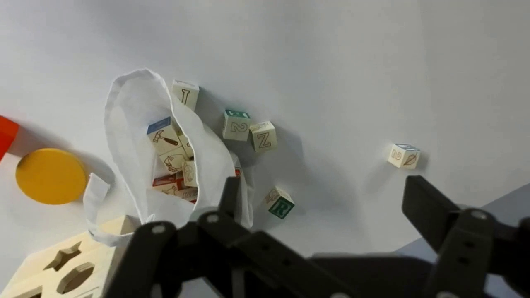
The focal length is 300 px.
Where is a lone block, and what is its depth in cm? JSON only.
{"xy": [403, 156], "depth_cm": 44.9}
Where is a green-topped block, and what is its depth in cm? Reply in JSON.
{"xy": [236, 125], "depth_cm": 37.3}
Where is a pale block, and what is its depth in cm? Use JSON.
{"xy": [263, 136], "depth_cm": 38.6}
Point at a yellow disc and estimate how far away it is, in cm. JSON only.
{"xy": [51, 176], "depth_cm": 35.6}
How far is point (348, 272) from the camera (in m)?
0.089
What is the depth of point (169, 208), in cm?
34.9
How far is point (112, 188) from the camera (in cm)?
39.9
